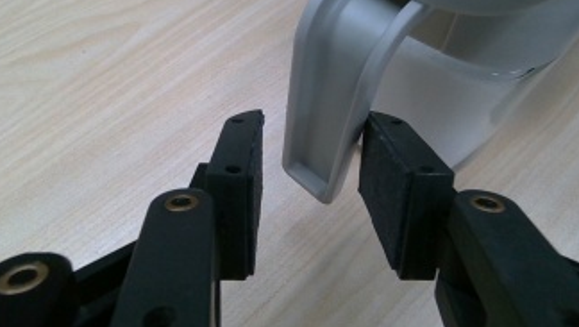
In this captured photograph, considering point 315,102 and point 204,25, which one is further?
point 204,25

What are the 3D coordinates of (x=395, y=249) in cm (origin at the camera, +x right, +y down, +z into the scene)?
(2.3, 1.8, 8.4)

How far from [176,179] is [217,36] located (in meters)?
0.086

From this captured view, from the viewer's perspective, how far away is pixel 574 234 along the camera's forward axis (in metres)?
0.151

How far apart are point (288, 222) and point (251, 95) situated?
6.6cm

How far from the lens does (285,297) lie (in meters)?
0.137

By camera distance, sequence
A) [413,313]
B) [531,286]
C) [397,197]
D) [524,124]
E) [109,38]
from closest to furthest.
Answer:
[531,286] → [397,197] → [413,313] → [524,124] → [109,38]

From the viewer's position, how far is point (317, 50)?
8.3 cm

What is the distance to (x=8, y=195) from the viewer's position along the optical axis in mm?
155

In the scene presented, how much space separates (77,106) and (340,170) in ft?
0.451

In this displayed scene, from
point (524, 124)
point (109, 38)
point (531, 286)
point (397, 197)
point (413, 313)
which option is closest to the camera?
point (531, 286)

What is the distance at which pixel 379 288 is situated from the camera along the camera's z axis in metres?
0.140

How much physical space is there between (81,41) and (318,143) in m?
0.163

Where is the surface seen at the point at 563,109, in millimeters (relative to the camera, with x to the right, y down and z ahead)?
(130, -25, 182)

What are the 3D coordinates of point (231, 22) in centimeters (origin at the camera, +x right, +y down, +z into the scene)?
(-3.2, -7.8, 20.9)

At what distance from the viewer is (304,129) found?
10.2 centimetres

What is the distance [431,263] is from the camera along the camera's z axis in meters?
0.083

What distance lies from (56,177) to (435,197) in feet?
0.491

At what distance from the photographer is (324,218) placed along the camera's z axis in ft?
0.500

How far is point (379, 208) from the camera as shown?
94 millimetres

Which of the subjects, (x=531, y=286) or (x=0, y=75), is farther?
(x=0, y=75)

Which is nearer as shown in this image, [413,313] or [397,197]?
[397,197]
